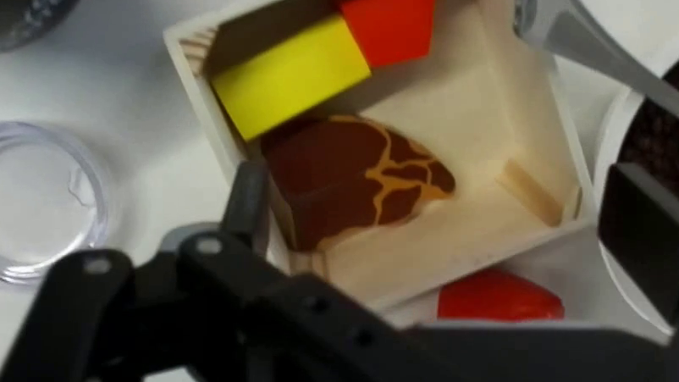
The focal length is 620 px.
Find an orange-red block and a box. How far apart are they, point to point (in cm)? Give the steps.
Orange-red block: pixel (394, 20), depth ≈ 24.3 cm
Box: pixel (456, 99), depth ≈ 29.3 cm
Offset across the image ≈ 4.7 cm
Depth offset = 29.3 - 24.3 = 5.0 cm
Total distance = √(offset across the image² + depth offset²) = √(4.7² + 5.0²) = 6.9 cm
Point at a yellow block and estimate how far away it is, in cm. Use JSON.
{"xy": [294, 76], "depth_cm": 25.2}
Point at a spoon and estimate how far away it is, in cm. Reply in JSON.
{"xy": [603, 48], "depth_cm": 22.3}
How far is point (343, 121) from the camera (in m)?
0.28
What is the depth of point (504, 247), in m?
0.25
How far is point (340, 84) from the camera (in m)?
0.26
